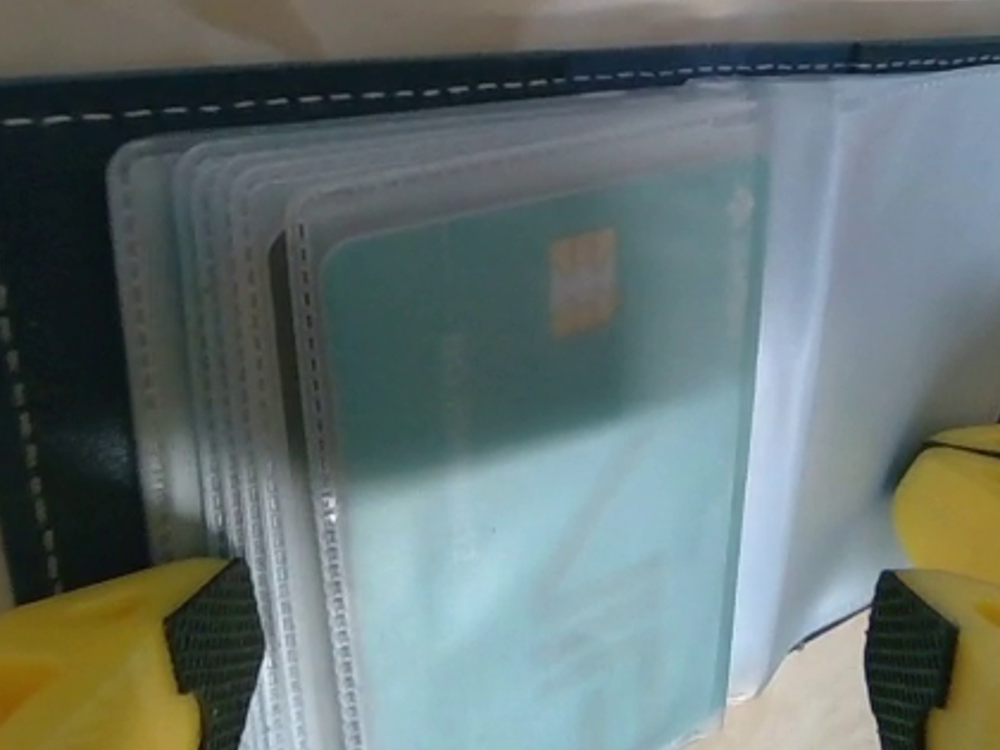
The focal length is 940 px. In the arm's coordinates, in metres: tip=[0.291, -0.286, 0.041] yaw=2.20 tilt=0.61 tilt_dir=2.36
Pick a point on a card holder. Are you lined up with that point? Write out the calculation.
Card holder: pixel (20, 332)
Spot straight below the gripper: (501, 546)
Gap right in the picture ≈ -0.040 m
Gap up in the picture ≈ 0.032 m
Picture right, in the arm's axes = (cos(yaw), sin(yaw)) = (cos(2.20), sin(2.20)) = (-0.589, 0.808)
Picture up, in the arm's axes = (-sin(yaw), cos(yaw)) = (-0.808, -0.589)
Move = gap right * picture right + gap up * picture up = -0.040 * (-0.589, 0.808) + 0.032 * (-0.808, -0.589) = (-0.002, -0.051) m
Goal = tip + move = (0.291, -0.286) + (-0.002, -0.051) = (0.289, -0.337) m
Distance to move = sqrt((-0.002)^2 + (-0.051)^2) = 0.051 m
Lined up (within 0.02 m)? 0.051 >= 0.02, so no
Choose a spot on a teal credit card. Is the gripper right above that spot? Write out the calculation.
Teal credit card: pixel (525, 451)
Spot straight below the gripper: (501, 546)
Gap right in the picture ≈ 0.003 m
Gap up in the picture ≈ 0.011 m
Picture right, in the arm's axes = (cos(yaw), sin(yaw)) = (cos(2.20), sin(2.20)) = (-0.589, 0.808)
Picture up, in the arm's axes = (-sin(yaw), cos(yaw)) = (-0.808, -0.589)
Move = gap right * picture right + gap up * picture up = 0.003 * (-0.589, 0.808) + 0.011 * (-0.808, -0.589) = (-0.011, -0.004) m
Goal = tip + move = (0.291, -0.286) + (-0.011, -0.004) = (0.280, -0.290) m
Distance to move = sqrt((-0.011)^2 + (-0.004)^2) = 0.012 m
Lined up (within 0.02 m)? 0.012 < 0.02, so yes
